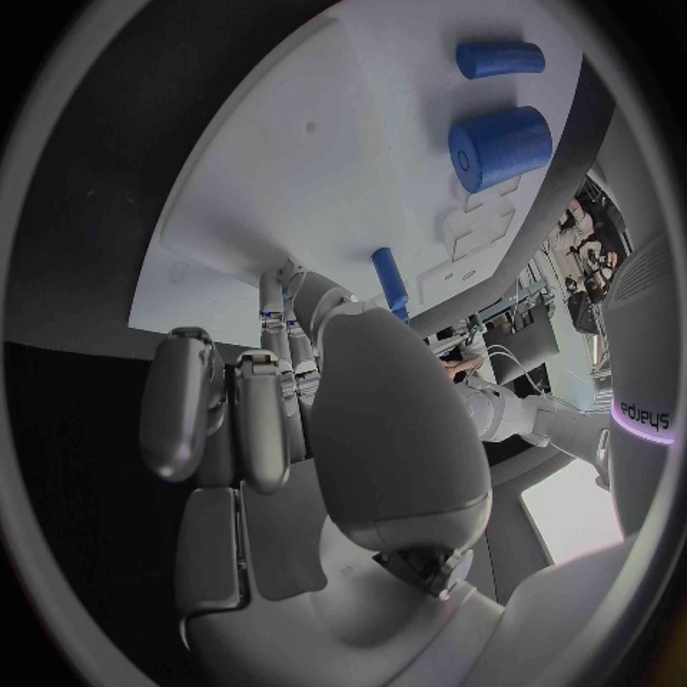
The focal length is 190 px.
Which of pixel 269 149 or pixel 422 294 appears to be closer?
pixel 269 149

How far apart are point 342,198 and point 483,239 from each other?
14.5cm

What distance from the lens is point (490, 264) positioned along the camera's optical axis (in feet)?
0.814

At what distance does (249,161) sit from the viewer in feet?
0.208

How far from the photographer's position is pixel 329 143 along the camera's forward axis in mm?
71

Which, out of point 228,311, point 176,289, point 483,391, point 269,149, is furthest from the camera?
point 483,391

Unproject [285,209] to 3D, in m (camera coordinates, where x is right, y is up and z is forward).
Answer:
(-0.029, 0.058, 0.093)

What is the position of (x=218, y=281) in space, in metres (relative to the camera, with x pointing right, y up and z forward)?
(-0.091, 0.037, 0.126)

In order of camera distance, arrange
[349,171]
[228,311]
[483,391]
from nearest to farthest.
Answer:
[349,171] < [228,311] < [483,391]

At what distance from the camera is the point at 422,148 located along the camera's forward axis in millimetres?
80

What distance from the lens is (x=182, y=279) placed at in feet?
0.357

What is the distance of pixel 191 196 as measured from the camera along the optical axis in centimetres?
6.2

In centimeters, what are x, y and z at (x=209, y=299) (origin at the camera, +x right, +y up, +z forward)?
(-10.7, 2.8, 13.8)

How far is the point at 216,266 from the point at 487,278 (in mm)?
436

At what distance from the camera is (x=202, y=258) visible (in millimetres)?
93

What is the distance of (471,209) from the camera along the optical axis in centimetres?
11.5

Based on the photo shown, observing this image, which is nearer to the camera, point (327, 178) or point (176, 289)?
point (327, 178)

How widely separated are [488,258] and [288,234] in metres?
0.283

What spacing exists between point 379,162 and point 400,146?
1.3 cm

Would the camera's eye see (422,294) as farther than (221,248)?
Yes

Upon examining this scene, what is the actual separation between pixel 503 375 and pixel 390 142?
5.208ft

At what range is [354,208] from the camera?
0.109m

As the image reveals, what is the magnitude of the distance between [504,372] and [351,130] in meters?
1.613
